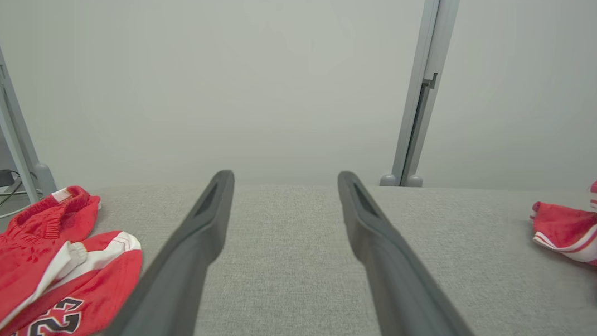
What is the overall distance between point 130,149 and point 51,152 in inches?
9.02

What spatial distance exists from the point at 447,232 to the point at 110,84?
743mm

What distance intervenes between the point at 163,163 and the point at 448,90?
0.73m

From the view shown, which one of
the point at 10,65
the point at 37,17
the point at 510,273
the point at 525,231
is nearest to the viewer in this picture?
the point at 510,273

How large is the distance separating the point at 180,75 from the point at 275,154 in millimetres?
292

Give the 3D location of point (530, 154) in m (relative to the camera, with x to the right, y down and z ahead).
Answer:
(0.597, -0.034, 0.695)

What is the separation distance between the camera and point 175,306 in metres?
0.06

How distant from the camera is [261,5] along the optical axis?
0.55 m

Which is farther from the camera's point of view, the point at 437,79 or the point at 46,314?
the point at 437,79

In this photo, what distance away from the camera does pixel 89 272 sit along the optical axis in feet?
0.78

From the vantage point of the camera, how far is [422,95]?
647mm

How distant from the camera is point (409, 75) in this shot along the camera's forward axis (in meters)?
0.62

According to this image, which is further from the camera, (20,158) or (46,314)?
(20,158)

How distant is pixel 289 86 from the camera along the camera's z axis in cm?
62.8

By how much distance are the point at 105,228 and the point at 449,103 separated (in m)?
0.70

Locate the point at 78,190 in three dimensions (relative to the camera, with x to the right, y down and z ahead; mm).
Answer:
(-287, 30, 346)

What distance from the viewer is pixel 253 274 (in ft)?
0.85

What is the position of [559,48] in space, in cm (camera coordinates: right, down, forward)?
(57.6, -26.3, 57.7)

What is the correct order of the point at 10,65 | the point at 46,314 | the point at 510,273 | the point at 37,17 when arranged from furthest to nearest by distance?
the point at 10,65
the point at 37,17
the point at 510,273
the point at 46,314

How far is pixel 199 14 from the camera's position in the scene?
560mm

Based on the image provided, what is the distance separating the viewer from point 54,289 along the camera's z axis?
0.21m

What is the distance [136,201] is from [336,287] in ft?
1.00

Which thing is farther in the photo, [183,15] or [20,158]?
[20,158]
